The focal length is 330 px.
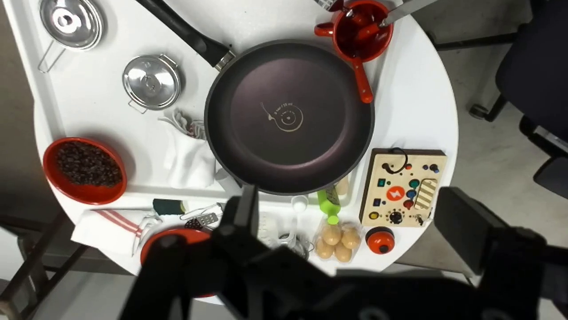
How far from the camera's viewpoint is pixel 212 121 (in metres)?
0.606

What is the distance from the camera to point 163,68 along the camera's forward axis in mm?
580

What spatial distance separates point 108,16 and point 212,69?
190 mm

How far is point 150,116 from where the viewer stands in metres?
0.657

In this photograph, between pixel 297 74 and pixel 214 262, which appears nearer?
pixel 214 262

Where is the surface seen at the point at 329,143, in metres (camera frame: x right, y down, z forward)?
(0.094, -0.033, 0.669)

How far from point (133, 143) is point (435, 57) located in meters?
0.619

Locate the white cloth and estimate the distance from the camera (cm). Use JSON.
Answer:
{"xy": [190, 162], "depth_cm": 67.5}

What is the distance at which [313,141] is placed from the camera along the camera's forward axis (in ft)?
2.198

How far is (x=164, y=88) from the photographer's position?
0.596m

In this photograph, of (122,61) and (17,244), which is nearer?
(122,61)

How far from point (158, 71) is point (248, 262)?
1.855ft

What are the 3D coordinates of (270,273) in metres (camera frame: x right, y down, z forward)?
(-0.004, 0.030, 0.087)

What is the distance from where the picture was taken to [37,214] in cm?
176.1

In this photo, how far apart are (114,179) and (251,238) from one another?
0.693m

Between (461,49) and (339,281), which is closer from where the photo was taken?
(339,281)

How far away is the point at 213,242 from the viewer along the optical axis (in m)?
0.110

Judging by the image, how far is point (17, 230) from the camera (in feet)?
4.346
